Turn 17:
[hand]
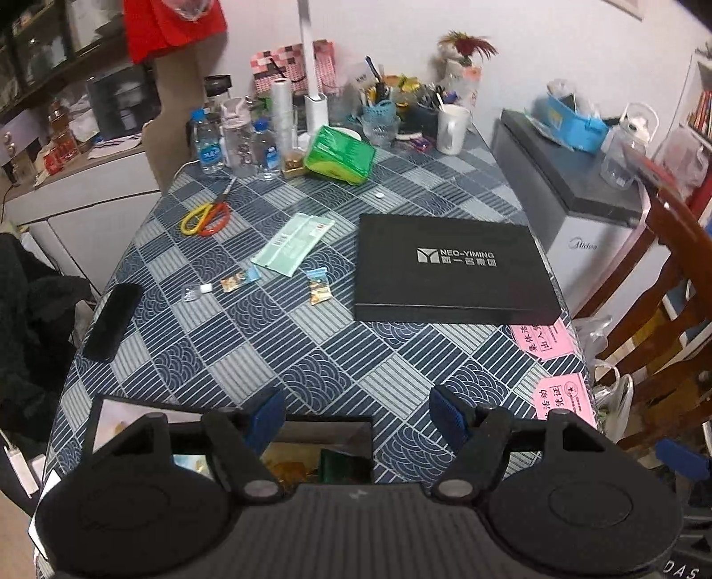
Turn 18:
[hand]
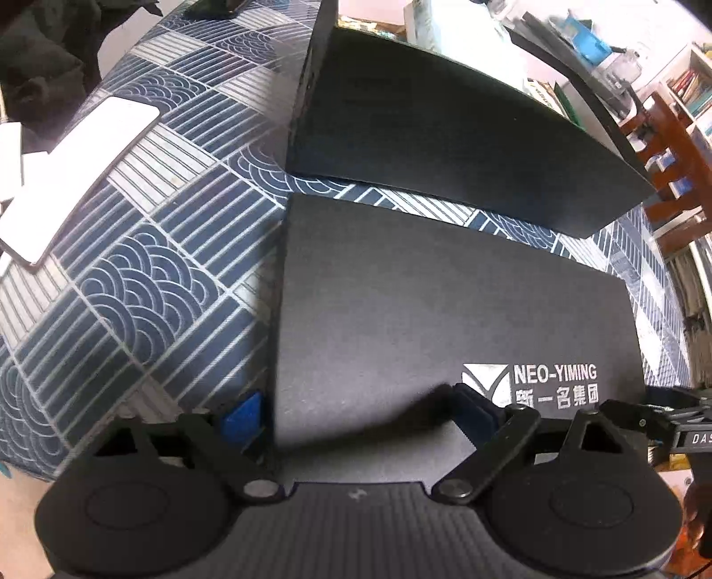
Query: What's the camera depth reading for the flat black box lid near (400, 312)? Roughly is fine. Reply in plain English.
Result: As far as I can tell, the flat black box lid near (400, 312) is 6 inches from the camera.
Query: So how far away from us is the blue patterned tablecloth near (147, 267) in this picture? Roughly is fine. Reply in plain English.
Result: The camera sees the blue patterned tablecloth near (147, 267) at a depth of 7 inches.
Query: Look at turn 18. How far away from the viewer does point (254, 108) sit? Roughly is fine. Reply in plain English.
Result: The distance from the camera to point (254, 108) comes out to 9 inches.
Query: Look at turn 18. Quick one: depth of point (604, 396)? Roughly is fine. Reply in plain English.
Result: The distance from the camera to point (604, 396) is 8 inches.
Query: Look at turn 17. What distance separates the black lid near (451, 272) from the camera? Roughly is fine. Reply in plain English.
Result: From where the picture was taken, the black lid near (451, 272) is about 19 inches away.
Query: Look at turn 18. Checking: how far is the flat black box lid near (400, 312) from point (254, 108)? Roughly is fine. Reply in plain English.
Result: The vector from the flat black box lid near (400, 312) to point (254, 108) has a length of 8 inches.
